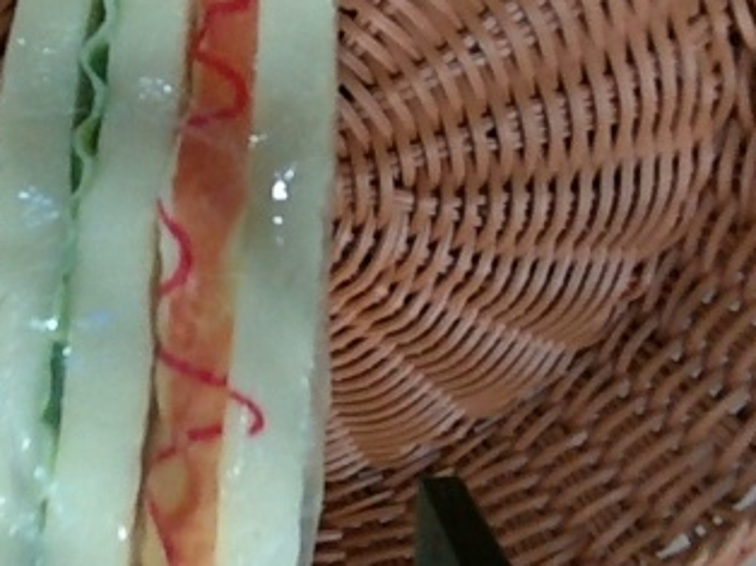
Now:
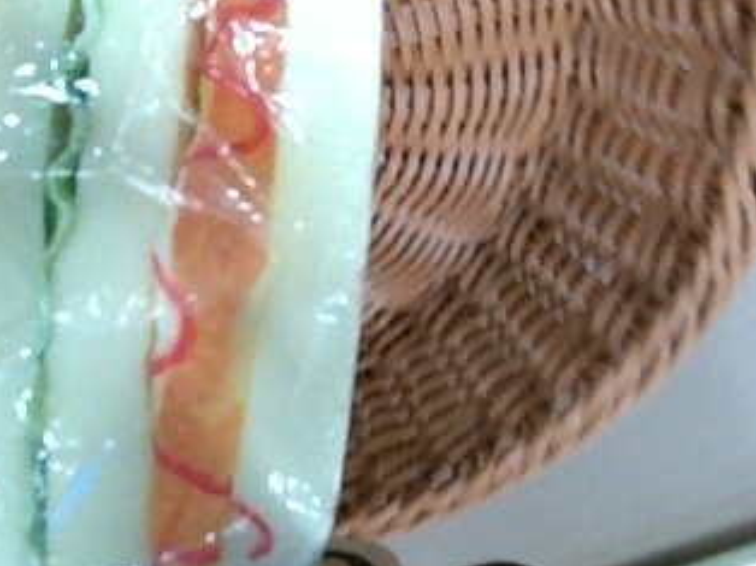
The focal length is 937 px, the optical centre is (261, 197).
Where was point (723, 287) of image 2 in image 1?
out of view
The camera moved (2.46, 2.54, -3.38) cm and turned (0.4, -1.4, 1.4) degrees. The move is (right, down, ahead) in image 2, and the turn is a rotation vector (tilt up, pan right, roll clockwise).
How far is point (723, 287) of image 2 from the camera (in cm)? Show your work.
Match in image 1: out of view, so can't triangulate
Depth by eye ≈ 22.0 cm
